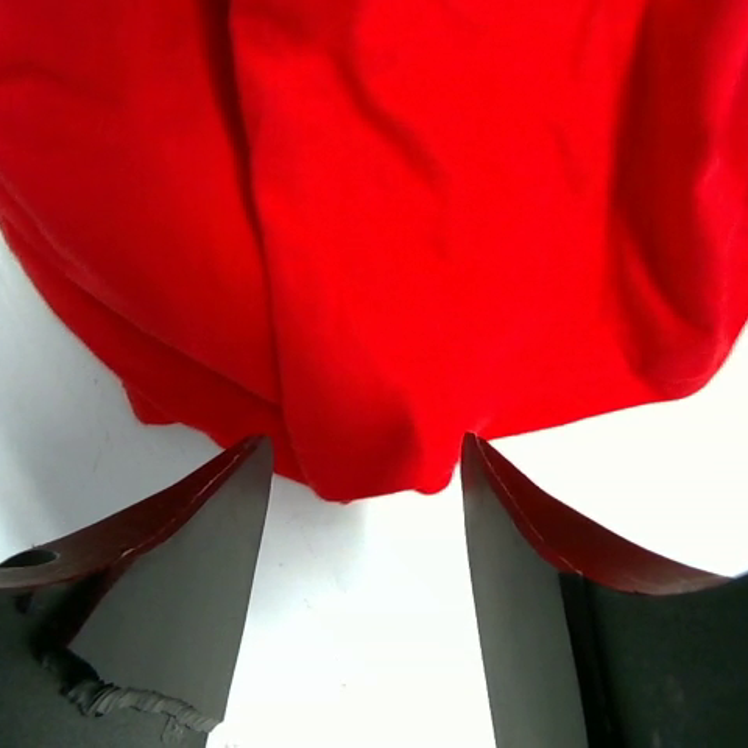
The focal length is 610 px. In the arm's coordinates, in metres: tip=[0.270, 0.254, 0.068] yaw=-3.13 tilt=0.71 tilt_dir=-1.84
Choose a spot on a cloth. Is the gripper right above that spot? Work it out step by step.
Cloth: pixel (360, 232)
Going straight down, the gripper lands at: (344, 418)
Offset right in the picture ≈ 0.005 m
Offset up in the picture ≈ 0.053 m
Picture right, in the arm's axes = (cos(yaw), sin(yaw)) = (cos(-3.13), sin(-3.13)) = (-1.000, -0.012)
Picture up, in the arm's axes = (-sin(yaw), cos(yaw)) = (0.012, -1.000)
Move = offset right × picture right + offset up × picture up = 0.005 × (-1.000, -0.012) + 0.053 × (0.012, -1.000) = (-0.004, -0.053) m
Target = tip + move = (0.270, 0.254) + (-0.004, -0.053) = (0.266, 0.201) m
Length of the move = √((-0.004)² + (-0.053)²) = 0.053 m
Lined up (within 0.02 m)? 0.053 ≥ 0.02, so no
